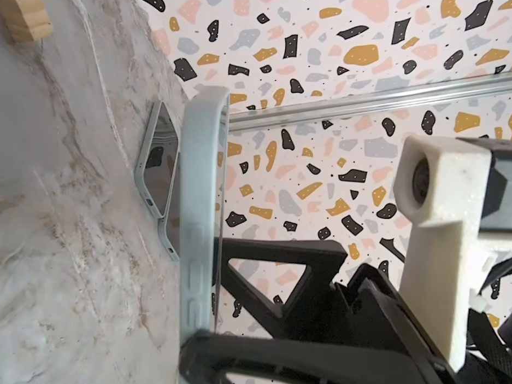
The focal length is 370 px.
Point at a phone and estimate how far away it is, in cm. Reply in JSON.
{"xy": [154, 170], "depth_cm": 45.5}
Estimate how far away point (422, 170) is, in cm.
14.8
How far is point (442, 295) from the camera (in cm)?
15.2
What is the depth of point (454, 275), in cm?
14.5
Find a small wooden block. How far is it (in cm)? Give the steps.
Position in the image: (19, 4)
Edges: (4, 21), (44, 5)
Size in the image = √((44 − 4)² + (21 − 5)²) = 43 px
Actual size ≈ 2.9 cm
Distance = focal length × actual size ÷ size in the image = 370 × 2.9 ÷ 43 = 25.0 cm
